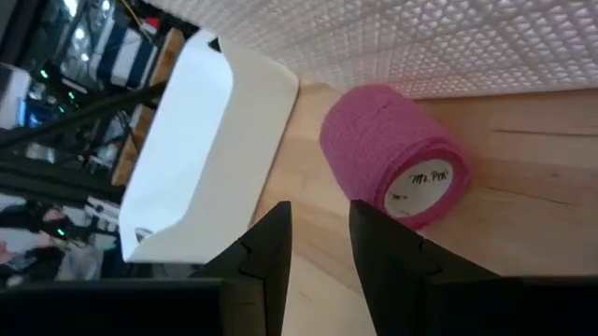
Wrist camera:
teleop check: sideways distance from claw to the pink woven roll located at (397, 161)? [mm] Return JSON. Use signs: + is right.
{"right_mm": 24}
